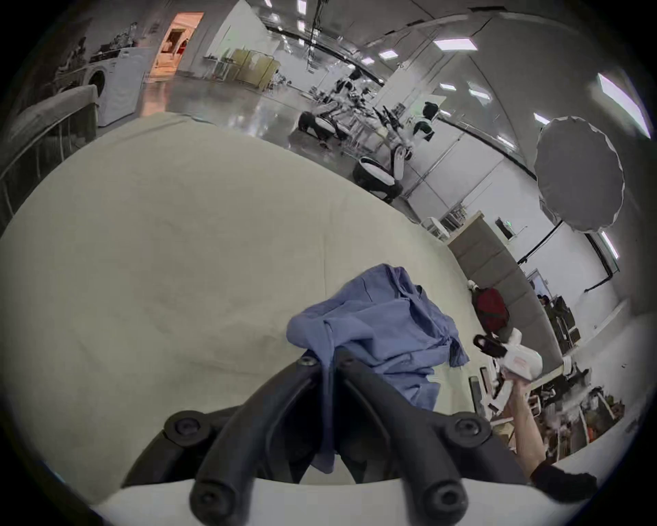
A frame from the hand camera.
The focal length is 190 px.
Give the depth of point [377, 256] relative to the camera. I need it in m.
0.592 m

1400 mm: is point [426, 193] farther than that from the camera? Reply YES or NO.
YES

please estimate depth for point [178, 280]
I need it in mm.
238 mm

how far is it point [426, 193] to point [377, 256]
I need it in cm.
302.4 cm

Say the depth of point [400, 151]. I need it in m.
2.169 m

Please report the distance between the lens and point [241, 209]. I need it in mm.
404 mm

